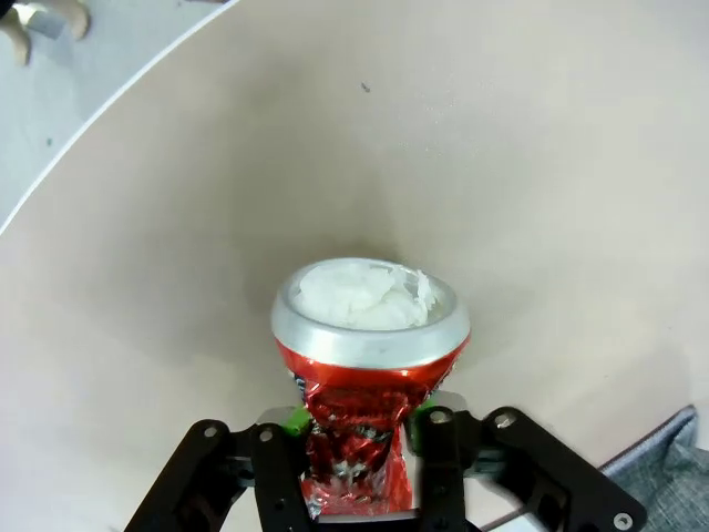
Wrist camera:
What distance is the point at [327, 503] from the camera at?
approximately 11.5 cm
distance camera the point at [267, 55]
approximately 10.6 cm
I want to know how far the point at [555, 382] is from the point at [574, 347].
approximately 2.0 cm
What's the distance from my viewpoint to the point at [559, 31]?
approximately 10.7 cm
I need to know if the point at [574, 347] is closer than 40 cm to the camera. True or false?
true
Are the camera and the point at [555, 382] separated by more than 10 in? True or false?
false
